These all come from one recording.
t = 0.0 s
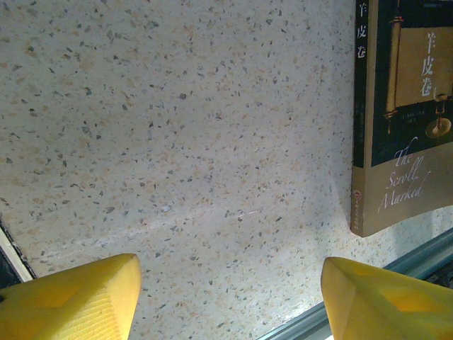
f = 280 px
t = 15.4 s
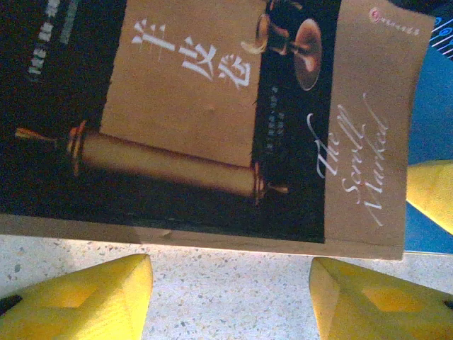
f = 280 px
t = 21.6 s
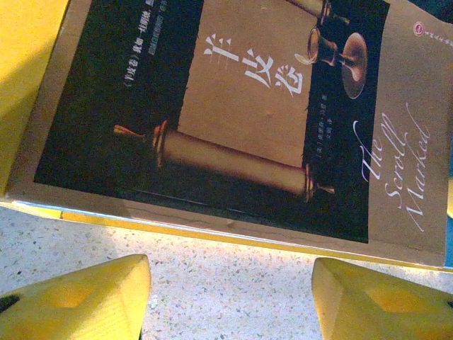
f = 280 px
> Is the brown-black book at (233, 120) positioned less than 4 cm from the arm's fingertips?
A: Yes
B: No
B
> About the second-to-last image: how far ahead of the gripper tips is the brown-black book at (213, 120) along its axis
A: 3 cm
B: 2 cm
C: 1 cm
A
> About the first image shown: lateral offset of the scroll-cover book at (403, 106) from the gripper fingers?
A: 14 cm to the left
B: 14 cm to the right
B
